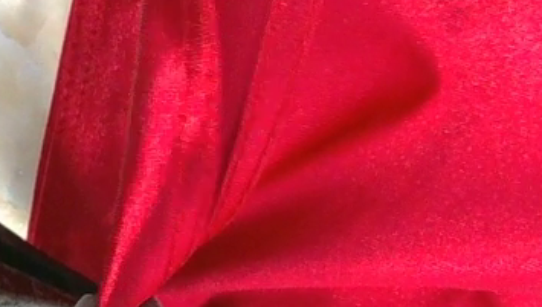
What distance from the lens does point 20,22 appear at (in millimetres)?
183

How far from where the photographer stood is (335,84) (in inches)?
6.74

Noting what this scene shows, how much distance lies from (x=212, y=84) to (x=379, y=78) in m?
0.04

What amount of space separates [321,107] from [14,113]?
0.09 m

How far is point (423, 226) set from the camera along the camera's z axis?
0.18 metres

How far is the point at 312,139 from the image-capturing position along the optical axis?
17.7 cm

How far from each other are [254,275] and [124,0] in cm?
8.4

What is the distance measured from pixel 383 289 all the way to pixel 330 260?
1.9cm

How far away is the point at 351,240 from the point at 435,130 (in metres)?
0.04

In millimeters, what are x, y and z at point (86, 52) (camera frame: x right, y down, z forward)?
(-52, -28, 182)

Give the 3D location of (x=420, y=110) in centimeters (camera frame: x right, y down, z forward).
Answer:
(3.5, -1.0, 17.1)

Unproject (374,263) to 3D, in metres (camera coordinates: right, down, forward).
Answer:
(0.027, 0.030, 0.184)

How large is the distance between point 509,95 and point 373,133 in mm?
31

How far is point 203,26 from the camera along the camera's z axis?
160 mm

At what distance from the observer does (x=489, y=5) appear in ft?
0.53

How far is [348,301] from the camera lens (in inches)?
7.77

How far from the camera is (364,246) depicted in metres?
0.18

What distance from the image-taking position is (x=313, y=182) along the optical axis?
0.592 ft
